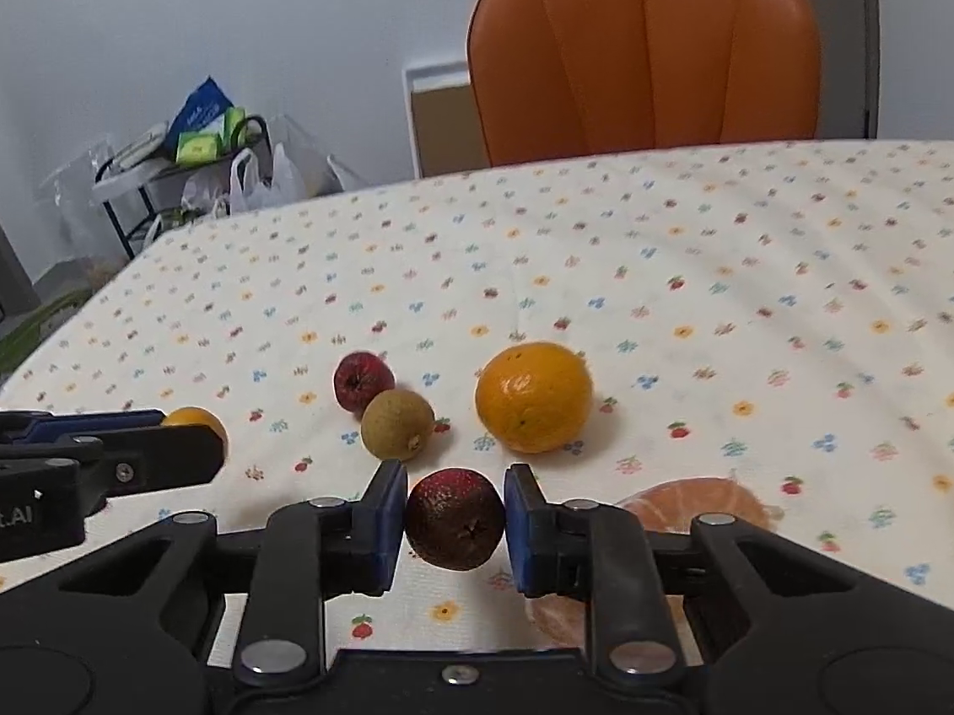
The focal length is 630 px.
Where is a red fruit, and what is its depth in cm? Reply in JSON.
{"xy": [359, 375], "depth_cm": 24.9}
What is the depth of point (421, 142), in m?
1.758
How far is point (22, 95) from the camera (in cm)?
194.4
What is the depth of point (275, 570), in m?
0.074
